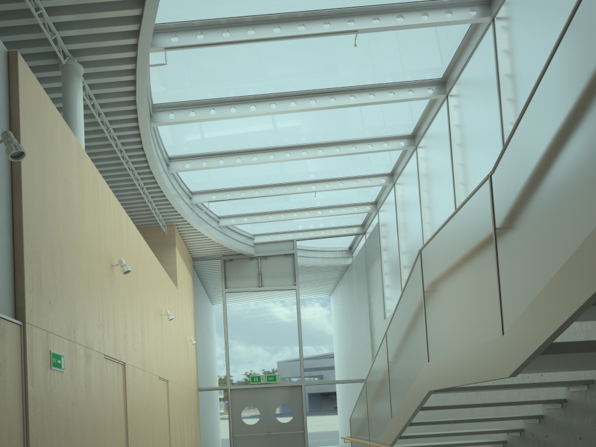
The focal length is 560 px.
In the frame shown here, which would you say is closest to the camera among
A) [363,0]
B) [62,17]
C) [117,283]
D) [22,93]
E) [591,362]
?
[591,362]

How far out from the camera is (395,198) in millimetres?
12460

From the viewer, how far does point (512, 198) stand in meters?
3.29

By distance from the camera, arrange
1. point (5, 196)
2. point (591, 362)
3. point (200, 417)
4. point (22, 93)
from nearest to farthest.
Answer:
point (591, 362)
point (5, 196)
point (22, 93)
point (200, 417)

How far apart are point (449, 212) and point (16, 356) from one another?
687 centimetres

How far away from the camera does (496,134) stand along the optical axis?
742 cm

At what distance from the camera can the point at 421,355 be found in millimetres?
4933

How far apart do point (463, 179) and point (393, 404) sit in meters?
3.85

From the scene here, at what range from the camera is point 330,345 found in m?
14.7

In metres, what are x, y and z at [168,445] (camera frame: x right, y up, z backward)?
(-2.31, -3.83, -9.22)

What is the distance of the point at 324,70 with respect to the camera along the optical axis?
8.69m

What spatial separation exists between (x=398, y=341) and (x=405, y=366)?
34 cm

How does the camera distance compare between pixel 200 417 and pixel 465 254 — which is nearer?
pixel 465 254

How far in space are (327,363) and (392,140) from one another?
6265 mm

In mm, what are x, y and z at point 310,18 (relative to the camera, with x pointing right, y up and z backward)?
(142, 2325, -7572)

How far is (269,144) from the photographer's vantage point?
10.6 m

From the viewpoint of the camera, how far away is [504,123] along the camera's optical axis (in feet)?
23.7

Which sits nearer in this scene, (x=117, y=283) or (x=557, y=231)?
(x=557, y=231)

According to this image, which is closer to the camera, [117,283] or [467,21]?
[117,283]

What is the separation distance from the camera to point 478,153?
7975mm

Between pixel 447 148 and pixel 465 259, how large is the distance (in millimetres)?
5552

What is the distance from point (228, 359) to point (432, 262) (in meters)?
10.6

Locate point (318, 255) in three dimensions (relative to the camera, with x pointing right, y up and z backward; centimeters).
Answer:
(56, -88, -1554)
